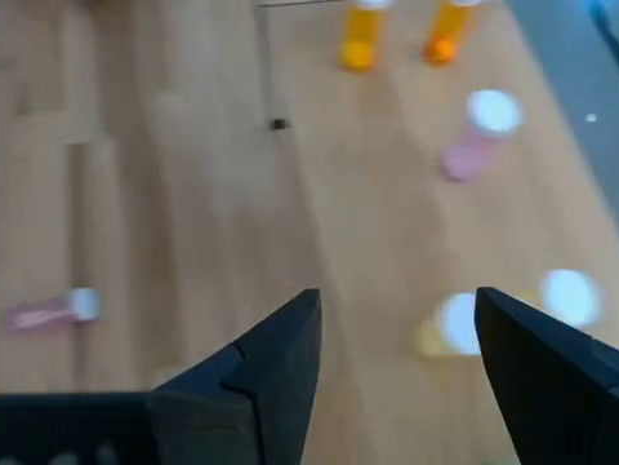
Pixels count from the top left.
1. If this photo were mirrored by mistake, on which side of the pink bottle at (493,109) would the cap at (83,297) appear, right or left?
Right.
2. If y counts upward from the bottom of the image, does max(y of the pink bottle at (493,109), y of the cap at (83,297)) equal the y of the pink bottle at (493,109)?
Yes.
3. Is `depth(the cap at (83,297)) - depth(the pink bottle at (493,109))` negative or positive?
Positive.
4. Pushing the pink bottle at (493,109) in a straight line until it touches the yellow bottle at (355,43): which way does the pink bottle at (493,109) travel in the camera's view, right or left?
Left.
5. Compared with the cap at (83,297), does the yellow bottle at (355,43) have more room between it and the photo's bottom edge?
Yes.
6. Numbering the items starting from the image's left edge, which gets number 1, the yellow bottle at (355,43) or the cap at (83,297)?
The cap.
